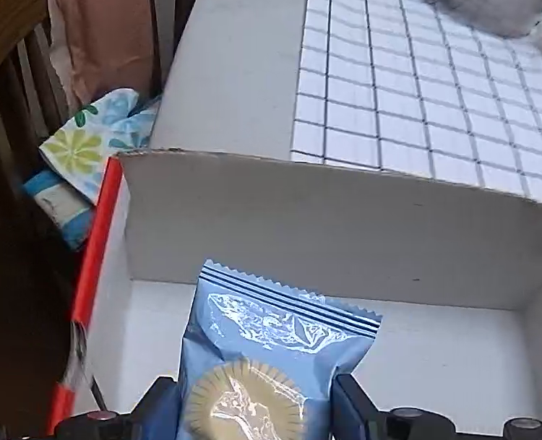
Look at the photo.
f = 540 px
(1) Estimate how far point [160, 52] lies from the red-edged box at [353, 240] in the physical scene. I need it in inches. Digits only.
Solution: 25.5
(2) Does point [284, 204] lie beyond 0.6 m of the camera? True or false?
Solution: False
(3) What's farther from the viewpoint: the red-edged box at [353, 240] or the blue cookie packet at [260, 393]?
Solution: red-edged box
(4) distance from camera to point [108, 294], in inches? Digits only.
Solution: 9.8
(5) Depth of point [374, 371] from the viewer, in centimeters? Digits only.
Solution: 31.4
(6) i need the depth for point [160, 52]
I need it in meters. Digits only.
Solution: 0.838
